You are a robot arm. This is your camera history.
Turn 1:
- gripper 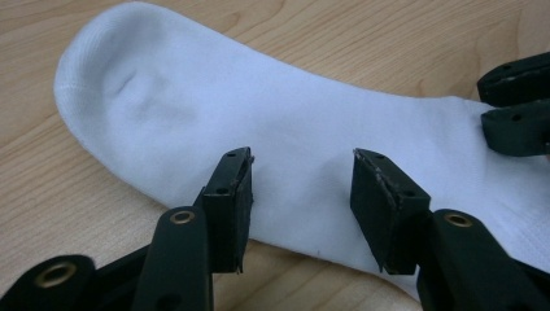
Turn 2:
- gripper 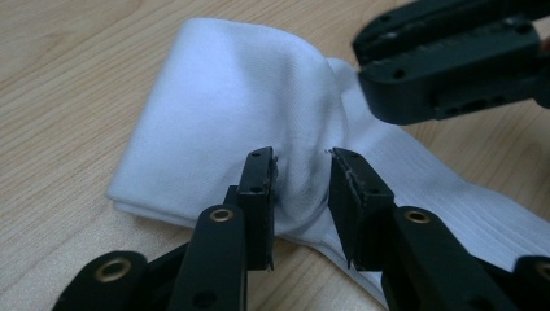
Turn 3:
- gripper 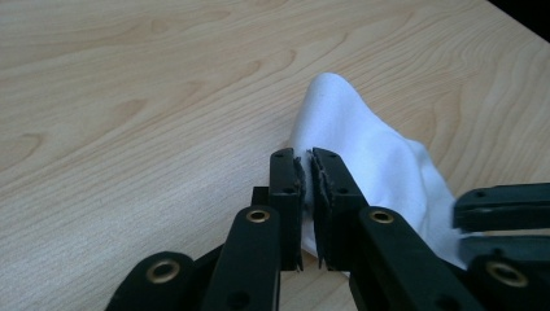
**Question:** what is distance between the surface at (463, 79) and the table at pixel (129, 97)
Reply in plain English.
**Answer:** A string stretched from the surface at (463, 79) to the table at pixel (129, 97) would measure 275mm.

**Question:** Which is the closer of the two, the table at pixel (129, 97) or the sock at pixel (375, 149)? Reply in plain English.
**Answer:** For the table at pixel (129, 97) versus the sock at pixel (375, 149), closer to the camera is the sock.

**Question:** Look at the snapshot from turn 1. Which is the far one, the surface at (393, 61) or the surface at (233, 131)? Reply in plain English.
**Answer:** Measured from the camera, the farther of the surface at (393, 61) and the surface at (233, 131) is the surface at (393, 61).

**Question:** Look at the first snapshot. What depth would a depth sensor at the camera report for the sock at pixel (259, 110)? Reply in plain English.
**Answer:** Along the camera's viewing axis, the sock at pixel (259, 110) is 114mm out.

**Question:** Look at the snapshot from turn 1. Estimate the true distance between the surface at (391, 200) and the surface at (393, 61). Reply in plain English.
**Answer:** Measured point to point, the surface at (391, 200) and the surface at (393, 61) are 111mm apart.

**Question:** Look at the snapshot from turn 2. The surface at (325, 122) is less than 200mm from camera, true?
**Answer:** Yes

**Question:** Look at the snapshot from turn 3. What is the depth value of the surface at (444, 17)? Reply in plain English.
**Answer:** From the look of it, the surface at (444, 17) is 317mm from the camera.

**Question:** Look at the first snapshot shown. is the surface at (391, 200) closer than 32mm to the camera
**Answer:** No

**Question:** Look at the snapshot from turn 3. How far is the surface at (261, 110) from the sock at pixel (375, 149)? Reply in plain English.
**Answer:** Going straight from the surface at (261, 110) to the sock at pixel (375, 149) covers 76mm.

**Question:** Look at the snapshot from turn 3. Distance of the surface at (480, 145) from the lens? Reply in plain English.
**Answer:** The camera sees the surface at (480, 145) at a depth of 211mm.

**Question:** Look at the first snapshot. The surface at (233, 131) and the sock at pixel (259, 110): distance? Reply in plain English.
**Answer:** The straight-line distance between the surface at (233, 131) and the sock at pixel (259, 110) is 15mm.

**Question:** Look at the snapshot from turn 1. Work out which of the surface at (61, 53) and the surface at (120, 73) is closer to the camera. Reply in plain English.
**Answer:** Measured from the camera, the closer of the surface at (61, 53) and the surface at (120, 73) is the surface at (120, 73).

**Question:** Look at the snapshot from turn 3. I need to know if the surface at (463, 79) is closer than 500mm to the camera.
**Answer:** Yes

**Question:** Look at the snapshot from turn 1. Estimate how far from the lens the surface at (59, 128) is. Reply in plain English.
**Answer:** The estimated depth of the surface at (59, 128) from the camera is 120mm.

